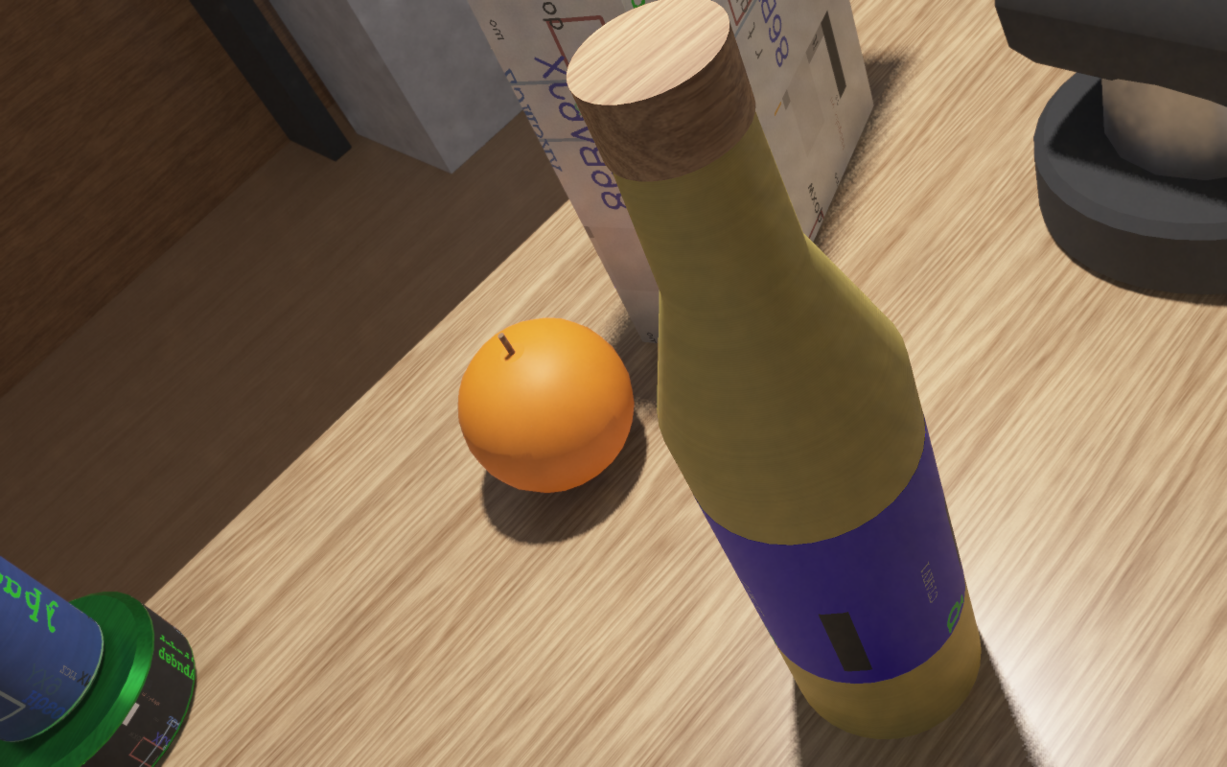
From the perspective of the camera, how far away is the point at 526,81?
1.232 feet

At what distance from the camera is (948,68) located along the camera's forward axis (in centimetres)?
52.3

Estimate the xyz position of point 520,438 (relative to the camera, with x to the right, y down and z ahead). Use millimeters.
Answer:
(-34, 20, 398)

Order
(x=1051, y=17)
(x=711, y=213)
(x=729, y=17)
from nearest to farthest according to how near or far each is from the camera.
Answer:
(x=711, y=213) → (x=1051, y=17) → (x=729, y=17)

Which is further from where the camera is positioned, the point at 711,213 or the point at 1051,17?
the point at 1051,17

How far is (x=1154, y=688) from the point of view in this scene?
12.28 inches

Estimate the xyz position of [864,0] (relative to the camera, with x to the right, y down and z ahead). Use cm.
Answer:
(13.6, -20.8, 58.6)

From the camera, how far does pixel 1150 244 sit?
0.379 meters

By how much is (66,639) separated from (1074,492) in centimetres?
36.6

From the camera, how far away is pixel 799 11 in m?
0.440

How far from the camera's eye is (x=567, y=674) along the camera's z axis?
385mm

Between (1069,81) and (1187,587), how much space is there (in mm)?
213

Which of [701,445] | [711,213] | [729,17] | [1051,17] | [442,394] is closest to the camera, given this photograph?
[711,213]

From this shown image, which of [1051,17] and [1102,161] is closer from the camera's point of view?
[1051,17]

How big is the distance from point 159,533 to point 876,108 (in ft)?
5.961

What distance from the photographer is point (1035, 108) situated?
1.586ft

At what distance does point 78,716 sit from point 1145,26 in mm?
443

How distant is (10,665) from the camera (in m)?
0.385

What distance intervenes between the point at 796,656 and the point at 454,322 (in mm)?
286

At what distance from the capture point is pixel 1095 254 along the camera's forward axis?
40.3cm

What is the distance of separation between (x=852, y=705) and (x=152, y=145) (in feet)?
8.603

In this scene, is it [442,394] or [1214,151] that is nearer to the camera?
[1214,151]

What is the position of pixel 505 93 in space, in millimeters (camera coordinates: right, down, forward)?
(-244, -655, 2440)
